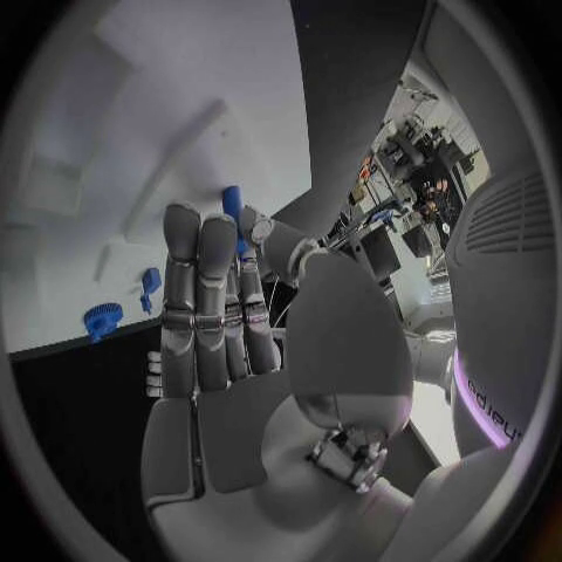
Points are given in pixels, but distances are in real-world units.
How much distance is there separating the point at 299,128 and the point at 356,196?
109.9cm

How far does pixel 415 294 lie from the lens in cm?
243.6

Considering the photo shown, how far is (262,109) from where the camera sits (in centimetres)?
7.8

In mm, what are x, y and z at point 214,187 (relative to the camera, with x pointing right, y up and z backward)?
(-50, 61, -115)

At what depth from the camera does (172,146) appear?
66 mm

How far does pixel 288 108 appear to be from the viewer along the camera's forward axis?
0.280ft

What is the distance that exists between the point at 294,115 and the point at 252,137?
35 millimetres

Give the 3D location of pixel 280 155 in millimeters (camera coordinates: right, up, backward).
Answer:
(4, 89, -124)

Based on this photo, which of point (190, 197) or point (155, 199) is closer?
point (155, 199)

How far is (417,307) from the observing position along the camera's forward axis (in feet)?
8.01

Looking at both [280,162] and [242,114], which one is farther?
[280,162]

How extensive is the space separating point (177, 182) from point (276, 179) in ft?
0.33

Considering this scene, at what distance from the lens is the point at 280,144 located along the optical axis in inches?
4.44

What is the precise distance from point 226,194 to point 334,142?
129 mm

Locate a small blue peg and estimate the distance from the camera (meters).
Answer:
(233, 200), 0.115 meters

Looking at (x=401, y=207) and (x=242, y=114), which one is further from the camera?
(x=401, y=207)

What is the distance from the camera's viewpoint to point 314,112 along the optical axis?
10.1 centimetres

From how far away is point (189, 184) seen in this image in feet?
0.32
